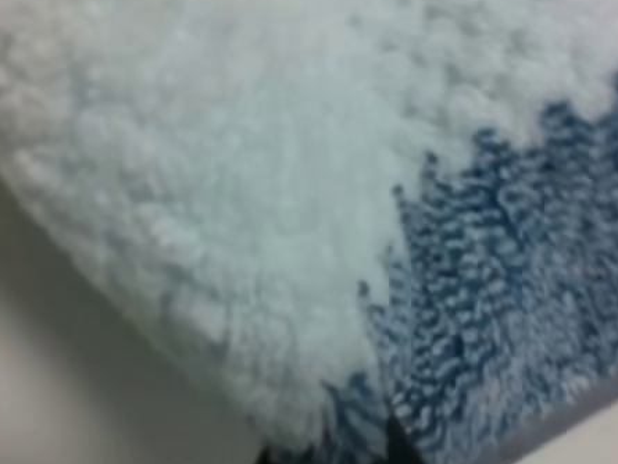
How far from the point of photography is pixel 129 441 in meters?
0.14

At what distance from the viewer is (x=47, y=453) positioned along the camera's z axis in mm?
140

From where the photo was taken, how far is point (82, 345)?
13.2 centimetres

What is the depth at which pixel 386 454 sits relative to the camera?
0.10 meters

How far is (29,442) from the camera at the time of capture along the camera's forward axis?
0.454 feet

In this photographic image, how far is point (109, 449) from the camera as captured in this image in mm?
143

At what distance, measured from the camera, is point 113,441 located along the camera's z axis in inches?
5.60
